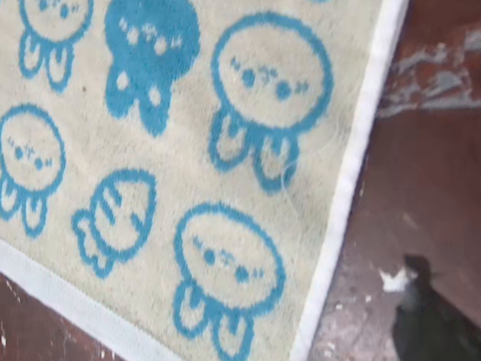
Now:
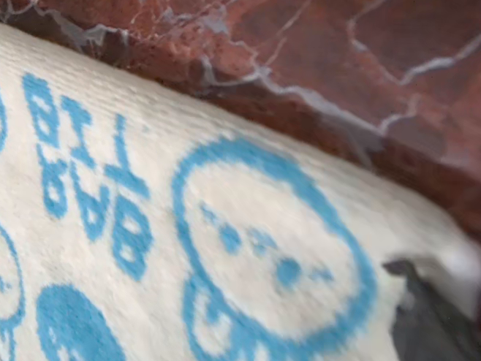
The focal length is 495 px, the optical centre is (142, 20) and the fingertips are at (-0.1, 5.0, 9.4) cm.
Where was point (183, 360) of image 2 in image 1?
out of view
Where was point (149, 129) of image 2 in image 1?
out of view
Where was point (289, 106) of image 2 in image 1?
out of view
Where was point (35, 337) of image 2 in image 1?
[100, 38]
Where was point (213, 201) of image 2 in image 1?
out of view
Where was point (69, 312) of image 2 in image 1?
out of view
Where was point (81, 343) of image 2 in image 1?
[155, 16]
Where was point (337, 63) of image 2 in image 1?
out of view
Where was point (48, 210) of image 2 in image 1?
out of view
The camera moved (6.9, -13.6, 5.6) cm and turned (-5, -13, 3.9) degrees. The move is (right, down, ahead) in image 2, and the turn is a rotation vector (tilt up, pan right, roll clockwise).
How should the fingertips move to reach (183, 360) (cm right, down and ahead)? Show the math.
Match in image 1: out of view, so can't triangulate
Depth by eye ≈ 13.9 cm
Right of the camera ≈ 1.2 cm
Down from the camera ≈ 9.0 cm
From the fingertips = (right, down, depth) - fingertips = (1.2, 9.0, 13.9) - (-0.1, 5.0, 9.4) = (1.3, 4.0, 4.5) cm
Between the fingers? no
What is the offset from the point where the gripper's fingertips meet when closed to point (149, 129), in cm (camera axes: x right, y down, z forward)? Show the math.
Match in image 1: out of view, so can't triangulate
Depth by eye ≈ 13.6 cm
Right of the camera ≈ 0.2 cm
Down from the camera ≈ 2.8 cm
From the fingertips = (right, down, depth) - fingertips = (0.2, 2.8, 13.6) - (-0.1, 5.0, 9.4) = (0.3, -2.2, 4.2) cm
Between the fingers? no
